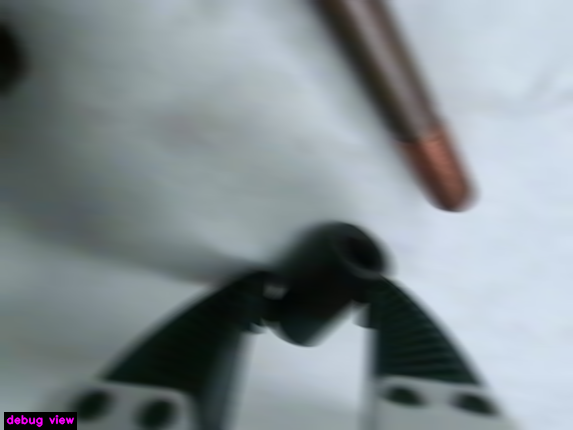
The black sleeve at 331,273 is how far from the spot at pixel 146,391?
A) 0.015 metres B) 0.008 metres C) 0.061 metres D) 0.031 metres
C
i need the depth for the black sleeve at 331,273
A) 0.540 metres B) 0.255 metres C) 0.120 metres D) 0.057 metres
C
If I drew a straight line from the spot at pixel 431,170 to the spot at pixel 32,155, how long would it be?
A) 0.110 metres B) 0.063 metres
A
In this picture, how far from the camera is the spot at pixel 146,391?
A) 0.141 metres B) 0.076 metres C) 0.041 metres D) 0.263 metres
B
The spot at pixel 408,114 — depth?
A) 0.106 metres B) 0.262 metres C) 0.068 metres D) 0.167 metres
A
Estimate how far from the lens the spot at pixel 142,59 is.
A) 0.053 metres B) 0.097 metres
B
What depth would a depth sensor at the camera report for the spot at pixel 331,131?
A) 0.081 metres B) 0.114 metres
B
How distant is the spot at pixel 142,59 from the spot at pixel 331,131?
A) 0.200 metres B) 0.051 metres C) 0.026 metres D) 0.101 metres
B
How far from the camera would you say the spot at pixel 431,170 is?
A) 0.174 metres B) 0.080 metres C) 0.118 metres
C
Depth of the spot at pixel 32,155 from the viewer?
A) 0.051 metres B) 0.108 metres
B
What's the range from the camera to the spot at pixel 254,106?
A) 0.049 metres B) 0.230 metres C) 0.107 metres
C
